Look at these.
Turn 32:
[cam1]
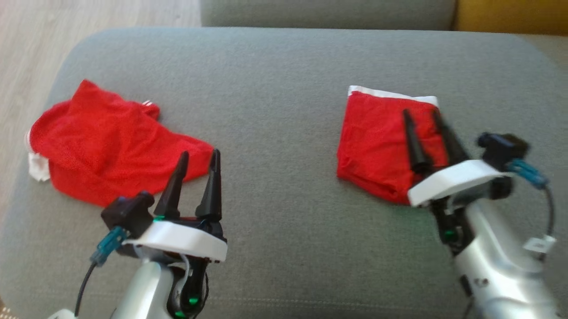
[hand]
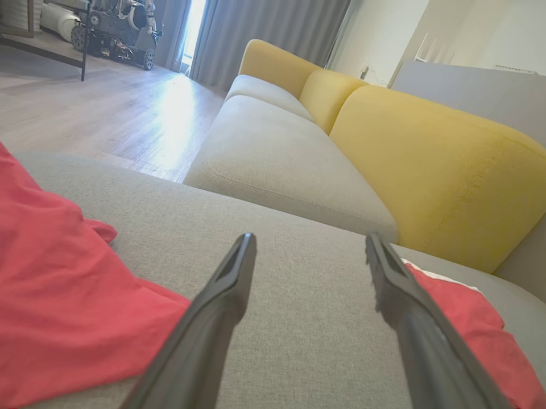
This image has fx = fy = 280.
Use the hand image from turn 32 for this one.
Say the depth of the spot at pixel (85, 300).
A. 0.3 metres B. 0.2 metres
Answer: B
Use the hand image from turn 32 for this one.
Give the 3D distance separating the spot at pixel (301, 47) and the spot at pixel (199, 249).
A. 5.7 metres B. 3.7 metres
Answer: B
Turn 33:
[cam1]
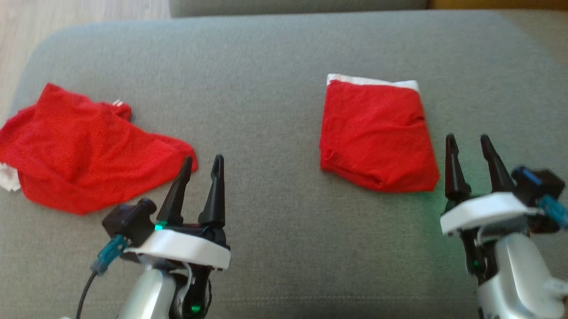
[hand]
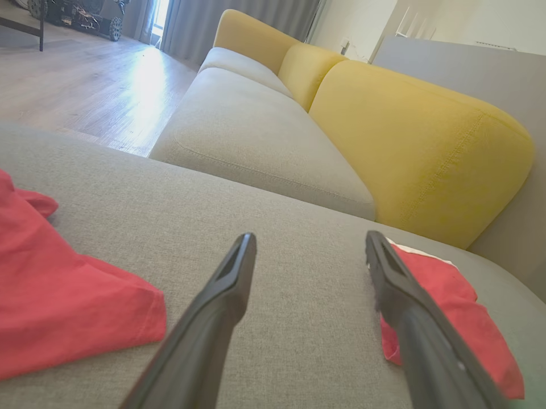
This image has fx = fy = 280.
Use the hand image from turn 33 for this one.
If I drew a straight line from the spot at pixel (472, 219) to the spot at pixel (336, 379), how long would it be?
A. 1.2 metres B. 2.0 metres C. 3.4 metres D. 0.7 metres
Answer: D
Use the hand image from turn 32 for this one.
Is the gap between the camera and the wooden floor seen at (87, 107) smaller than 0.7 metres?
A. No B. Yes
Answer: A
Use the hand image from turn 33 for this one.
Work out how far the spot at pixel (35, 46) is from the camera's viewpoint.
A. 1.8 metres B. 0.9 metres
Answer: A
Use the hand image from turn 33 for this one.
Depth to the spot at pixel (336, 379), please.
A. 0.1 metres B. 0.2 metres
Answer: B
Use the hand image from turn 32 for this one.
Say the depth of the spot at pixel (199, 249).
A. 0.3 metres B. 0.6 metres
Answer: A
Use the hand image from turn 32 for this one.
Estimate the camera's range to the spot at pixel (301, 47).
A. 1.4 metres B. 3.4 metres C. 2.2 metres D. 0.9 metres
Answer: B
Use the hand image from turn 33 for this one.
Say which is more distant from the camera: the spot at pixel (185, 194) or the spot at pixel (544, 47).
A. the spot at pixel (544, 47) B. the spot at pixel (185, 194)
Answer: A
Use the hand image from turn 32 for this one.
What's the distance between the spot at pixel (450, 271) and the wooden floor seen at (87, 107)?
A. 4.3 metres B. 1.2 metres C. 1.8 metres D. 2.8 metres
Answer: C
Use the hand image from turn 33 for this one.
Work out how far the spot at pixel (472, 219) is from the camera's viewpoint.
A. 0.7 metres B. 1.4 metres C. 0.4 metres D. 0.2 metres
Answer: A
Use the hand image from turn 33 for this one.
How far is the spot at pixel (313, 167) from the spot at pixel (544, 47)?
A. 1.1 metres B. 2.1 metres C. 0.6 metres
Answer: A
